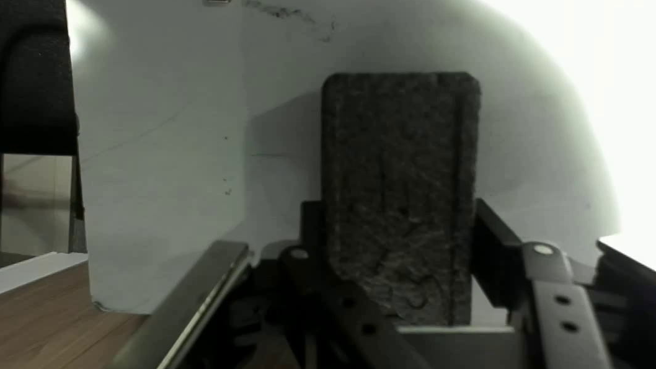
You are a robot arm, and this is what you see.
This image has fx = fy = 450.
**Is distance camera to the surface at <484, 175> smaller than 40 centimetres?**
yes

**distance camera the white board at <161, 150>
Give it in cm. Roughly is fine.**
20

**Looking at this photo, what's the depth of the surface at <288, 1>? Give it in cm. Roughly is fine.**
18

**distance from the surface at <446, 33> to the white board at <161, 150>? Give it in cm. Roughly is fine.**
13

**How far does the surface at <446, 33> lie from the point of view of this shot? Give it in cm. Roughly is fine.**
18

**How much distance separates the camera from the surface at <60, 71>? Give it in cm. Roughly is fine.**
26

